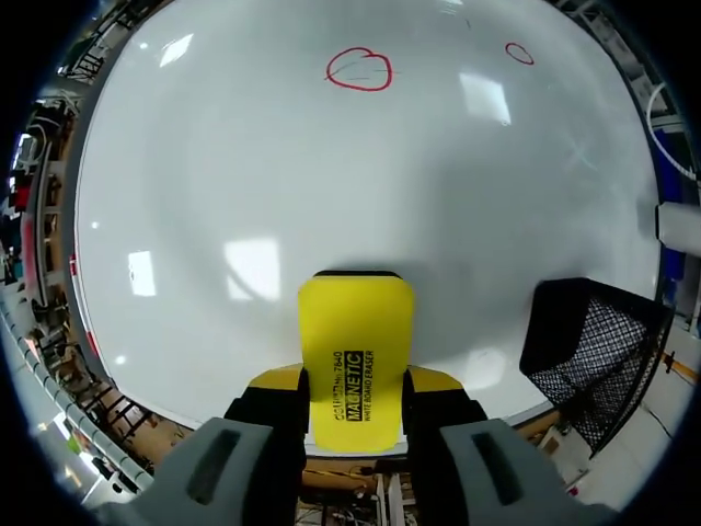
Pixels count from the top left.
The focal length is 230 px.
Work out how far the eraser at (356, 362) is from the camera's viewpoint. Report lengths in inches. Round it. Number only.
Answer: 4
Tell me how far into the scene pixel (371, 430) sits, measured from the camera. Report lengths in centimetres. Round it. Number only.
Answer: 10
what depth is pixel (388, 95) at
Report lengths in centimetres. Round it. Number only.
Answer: 10
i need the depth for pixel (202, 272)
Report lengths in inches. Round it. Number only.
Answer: 5
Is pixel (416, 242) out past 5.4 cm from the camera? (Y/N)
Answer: Y
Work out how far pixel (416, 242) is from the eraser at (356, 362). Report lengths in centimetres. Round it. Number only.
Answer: 7
